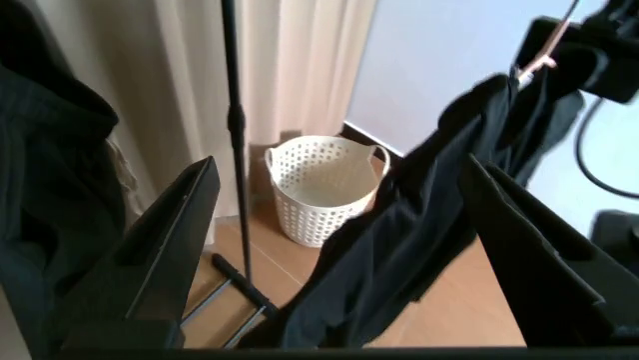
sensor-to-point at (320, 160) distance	1442 mm.
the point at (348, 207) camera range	1135 mm.
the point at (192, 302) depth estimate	1128 mm.
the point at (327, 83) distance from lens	1399 mm.
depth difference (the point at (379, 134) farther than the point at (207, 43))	892 mm.
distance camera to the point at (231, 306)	1141 mm.
